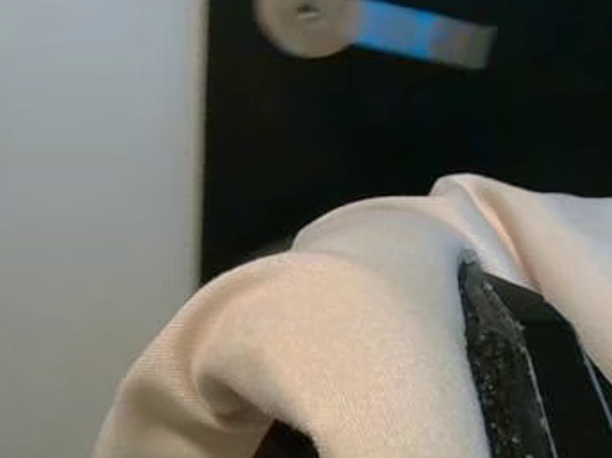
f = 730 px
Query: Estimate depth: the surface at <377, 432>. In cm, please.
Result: 6.0
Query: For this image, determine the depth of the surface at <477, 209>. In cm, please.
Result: 10.9
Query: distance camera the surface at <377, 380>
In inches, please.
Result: 2.4
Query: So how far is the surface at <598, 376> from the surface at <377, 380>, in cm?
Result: 2.4
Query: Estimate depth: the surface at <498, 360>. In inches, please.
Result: 2.8
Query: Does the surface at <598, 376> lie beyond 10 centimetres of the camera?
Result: No
